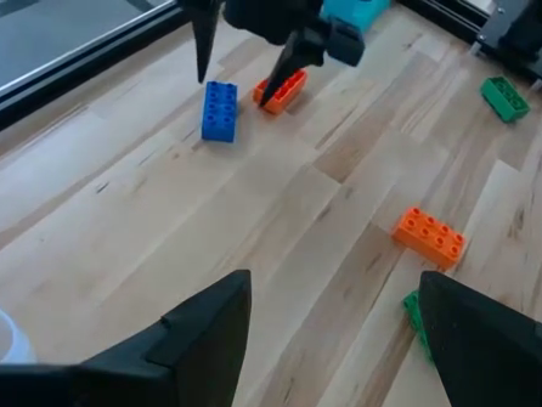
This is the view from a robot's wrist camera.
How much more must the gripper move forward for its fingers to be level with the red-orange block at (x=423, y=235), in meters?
That'd be 0.247 meters.
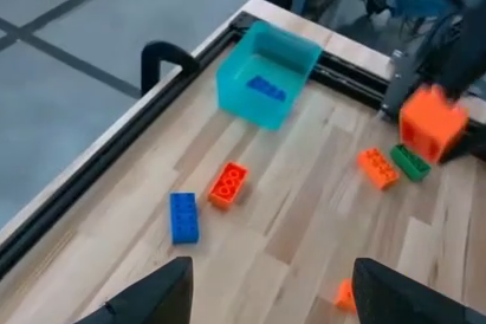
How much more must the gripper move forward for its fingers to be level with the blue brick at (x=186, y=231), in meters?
That'd be 0.329 meters.
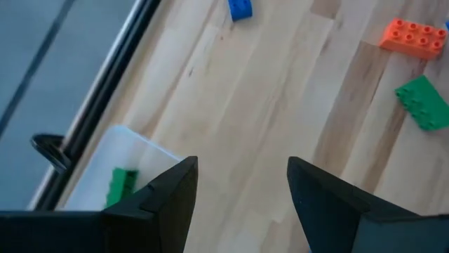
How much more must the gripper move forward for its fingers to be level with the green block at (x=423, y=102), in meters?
That'd be 0.163 meters.
